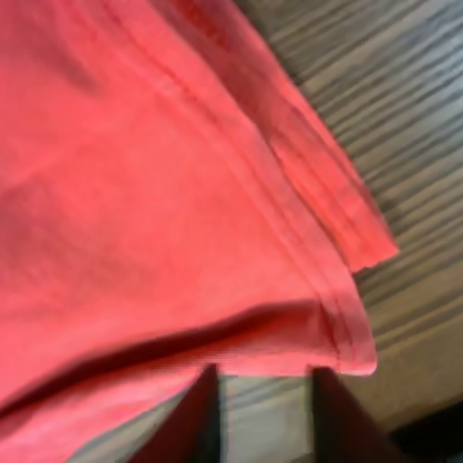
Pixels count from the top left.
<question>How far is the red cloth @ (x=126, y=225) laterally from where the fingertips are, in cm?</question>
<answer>left: 5.1cm</answer>
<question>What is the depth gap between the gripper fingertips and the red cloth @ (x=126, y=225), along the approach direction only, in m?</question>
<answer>0.058m</answer>
